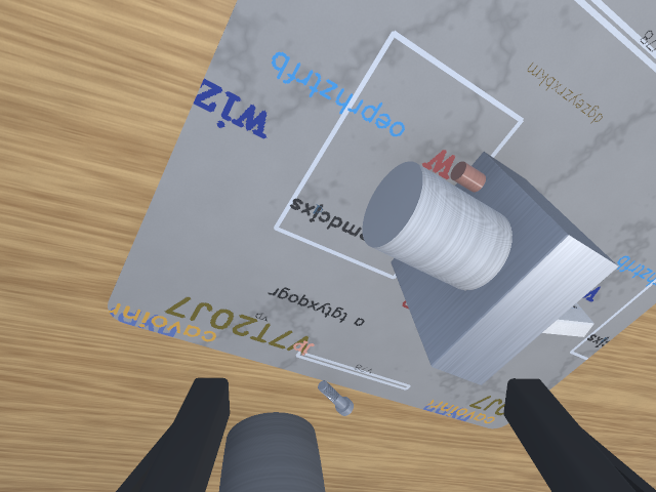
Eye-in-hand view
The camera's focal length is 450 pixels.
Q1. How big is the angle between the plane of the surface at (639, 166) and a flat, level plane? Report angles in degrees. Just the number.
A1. 0

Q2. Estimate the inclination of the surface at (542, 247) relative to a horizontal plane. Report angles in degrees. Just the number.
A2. 90

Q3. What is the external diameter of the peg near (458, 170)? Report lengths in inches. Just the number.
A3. 0.4

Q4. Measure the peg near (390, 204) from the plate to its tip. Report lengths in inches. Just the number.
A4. 2.0

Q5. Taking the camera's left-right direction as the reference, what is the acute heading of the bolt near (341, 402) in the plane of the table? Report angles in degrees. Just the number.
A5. 59

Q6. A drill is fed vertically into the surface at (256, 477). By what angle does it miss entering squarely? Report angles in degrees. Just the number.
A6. 89

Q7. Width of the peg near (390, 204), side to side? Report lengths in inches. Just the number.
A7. 1.5

